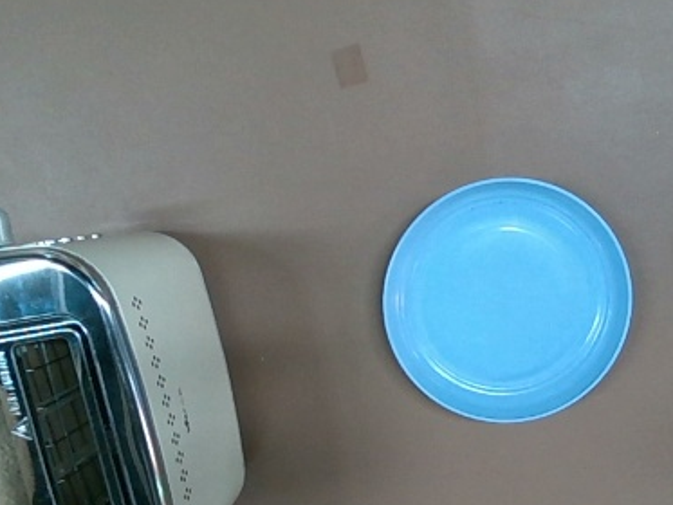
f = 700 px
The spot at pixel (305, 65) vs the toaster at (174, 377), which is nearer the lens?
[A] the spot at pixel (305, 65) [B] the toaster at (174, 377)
[B] the toaster at (174, 377)

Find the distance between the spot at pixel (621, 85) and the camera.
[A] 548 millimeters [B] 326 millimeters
[A] 548 millimeters

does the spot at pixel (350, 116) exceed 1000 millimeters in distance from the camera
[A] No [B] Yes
[A] No

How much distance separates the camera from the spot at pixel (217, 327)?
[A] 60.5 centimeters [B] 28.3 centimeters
[A] 60.5 centimeters

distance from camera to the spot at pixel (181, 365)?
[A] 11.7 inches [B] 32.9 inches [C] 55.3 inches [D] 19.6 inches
[D] 19.6 inches

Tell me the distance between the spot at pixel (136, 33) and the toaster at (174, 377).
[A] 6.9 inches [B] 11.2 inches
[B] 11.2 inches

